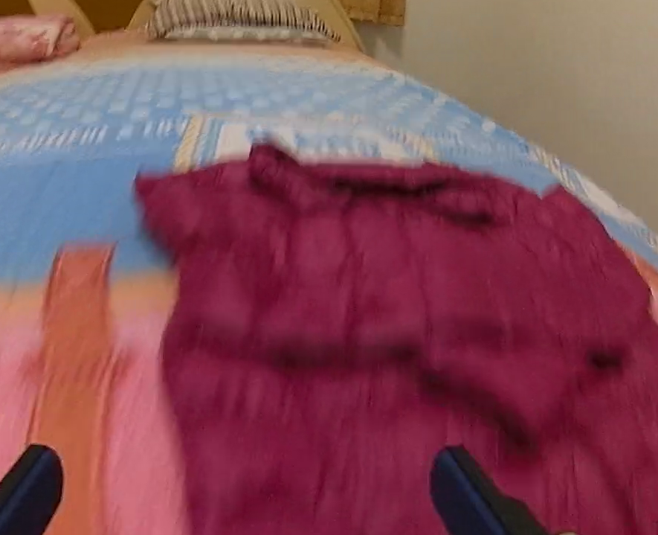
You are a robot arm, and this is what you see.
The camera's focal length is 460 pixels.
1. Based on this photo, what's the distance between point (x=280, y=221) and point (x=12, y=516) (inches)? A rough figure will do.
10 inches
2. How far away from the viewer does point (x=492, y=376) sit (inches)? A rough figure will do.
9 inches
3. From where this photo was taken, how far away is point (x=280, y=221) (inches)? A rough figure will do.
12 inches
4. How much distance separates the camera from point (x=285, y=498) (inches)? A rough figure will do.
6 inches
